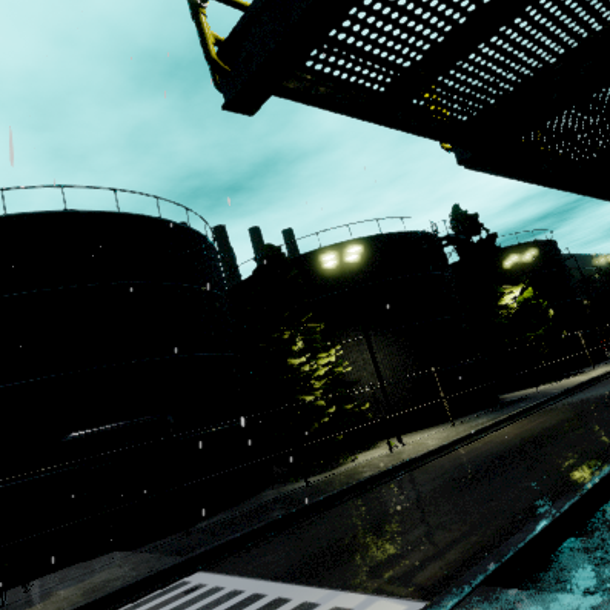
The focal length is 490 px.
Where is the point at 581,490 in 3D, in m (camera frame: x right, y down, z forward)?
(4.87, 3.31, 9.31)

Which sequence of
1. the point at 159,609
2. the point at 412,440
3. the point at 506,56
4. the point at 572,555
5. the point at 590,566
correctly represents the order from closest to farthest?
the point at 506,56 → the point at 590,566 → the point at 572,555 → the point at 159,609 → the point at 412,440

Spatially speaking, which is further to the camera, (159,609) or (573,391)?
(573,391)

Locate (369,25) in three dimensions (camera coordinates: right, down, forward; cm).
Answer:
(43, -193, 342)

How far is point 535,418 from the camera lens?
22.4 meters

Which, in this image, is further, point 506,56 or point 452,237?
point 452,237

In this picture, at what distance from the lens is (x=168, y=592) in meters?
10.4

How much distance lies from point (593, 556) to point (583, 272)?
8292 cm

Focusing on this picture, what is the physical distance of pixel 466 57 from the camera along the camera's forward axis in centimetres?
414

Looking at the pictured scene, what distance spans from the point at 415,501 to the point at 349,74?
37.9 feet

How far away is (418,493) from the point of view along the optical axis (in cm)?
1366

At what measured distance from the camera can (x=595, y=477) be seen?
9962 millimetres

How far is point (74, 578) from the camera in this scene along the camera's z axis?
1268 cm

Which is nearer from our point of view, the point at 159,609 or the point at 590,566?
the point at 590,566

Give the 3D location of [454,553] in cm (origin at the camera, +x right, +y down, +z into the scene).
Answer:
(244, 417, 857)

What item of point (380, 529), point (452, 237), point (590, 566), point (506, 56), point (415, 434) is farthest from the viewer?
point (452, 237)

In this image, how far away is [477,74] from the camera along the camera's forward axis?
14.5ft

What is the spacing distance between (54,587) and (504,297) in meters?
38.2

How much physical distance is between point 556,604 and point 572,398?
76.5 ft

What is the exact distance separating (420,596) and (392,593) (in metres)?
0.50

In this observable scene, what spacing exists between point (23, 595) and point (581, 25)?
15831mm

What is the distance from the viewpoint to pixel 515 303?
4136cm

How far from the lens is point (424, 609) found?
612 centimetres
